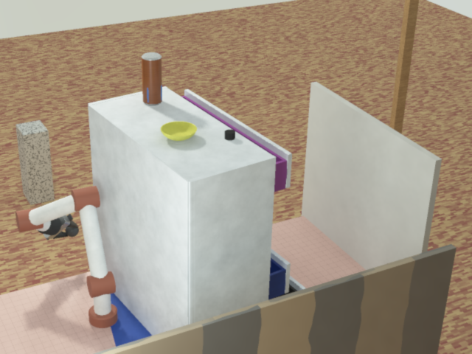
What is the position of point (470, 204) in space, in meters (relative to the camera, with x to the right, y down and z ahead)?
(1.237, 0.146, 4.365)

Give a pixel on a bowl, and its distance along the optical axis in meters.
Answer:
(178,130), 2.076 meters

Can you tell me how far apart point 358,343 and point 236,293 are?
0.356 meters

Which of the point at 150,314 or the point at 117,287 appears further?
the point at 117,287

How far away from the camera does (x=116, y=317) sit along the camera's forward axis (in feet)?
7.511

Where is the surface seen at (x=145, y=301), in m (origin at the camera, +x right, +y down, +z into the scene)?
(-0.243, 0.334, 2.228)

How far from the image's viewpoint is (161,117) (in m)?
2.158

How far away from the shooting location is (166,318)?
7.028 ft

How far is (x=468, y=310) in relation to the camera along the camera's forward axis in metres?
3.550

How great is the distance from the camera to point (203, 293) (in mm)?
2019

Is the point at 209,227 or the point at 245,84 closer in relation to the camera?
the point at 209,227

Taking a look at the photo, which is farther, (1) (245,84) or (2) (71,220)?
(1) (245,84)

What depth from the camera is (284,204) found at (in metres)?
4.315

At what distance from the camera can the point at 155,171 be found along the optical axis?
1.977m

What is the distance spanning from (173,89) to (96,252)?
3.540 m

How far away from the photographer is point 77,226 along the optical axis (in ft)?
8.210

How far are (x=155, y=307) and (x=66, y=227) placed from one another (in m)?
0.488

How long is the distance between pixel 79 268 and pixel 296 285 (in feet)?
5.613
